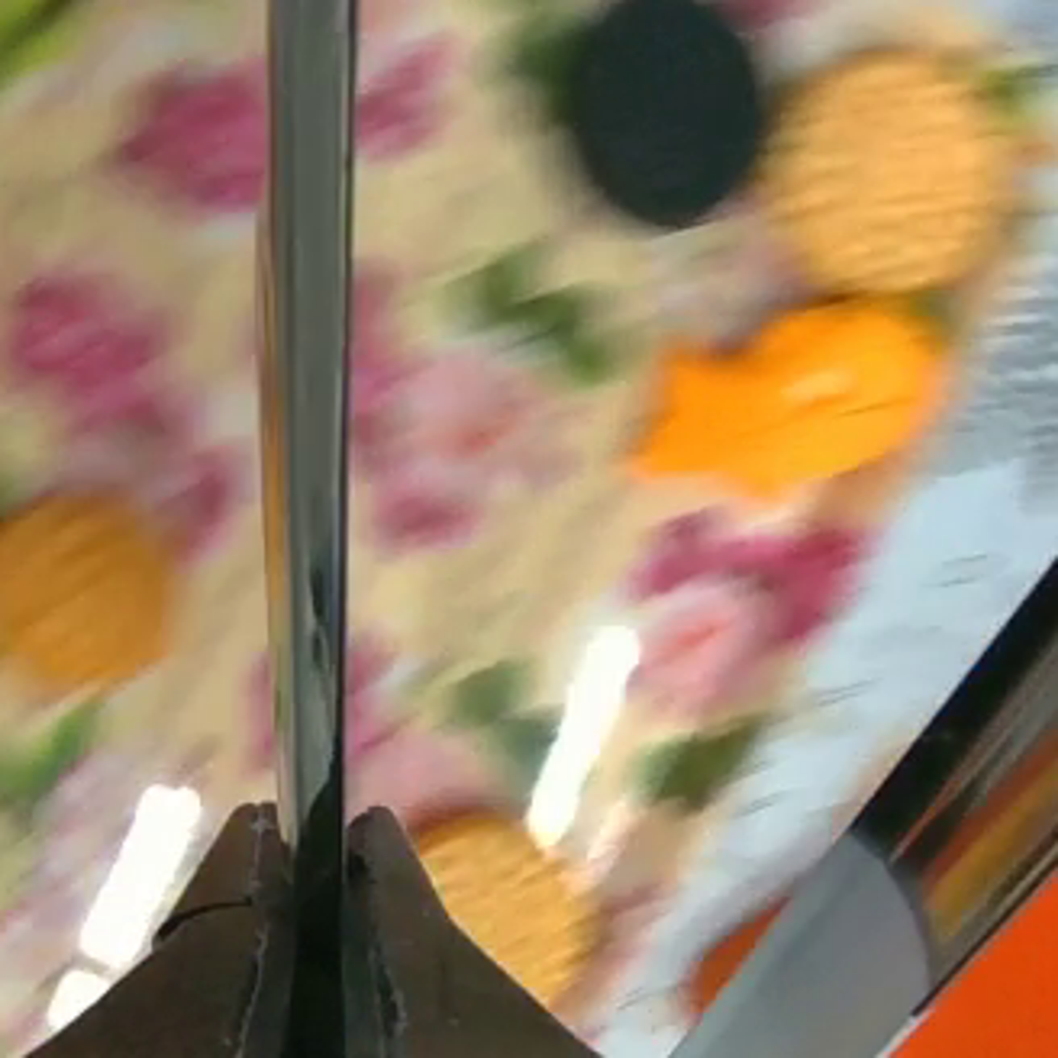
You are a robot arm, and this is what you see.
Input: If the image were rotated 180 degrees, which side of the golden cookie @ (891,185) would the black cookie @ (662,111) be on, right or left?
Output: right
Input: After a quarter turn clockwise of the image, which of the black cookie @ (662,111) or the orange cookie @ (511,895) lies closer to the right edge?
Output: the black cookie
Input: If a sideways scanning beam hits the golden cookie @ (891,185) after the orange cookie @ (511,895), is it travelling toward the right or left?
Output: right
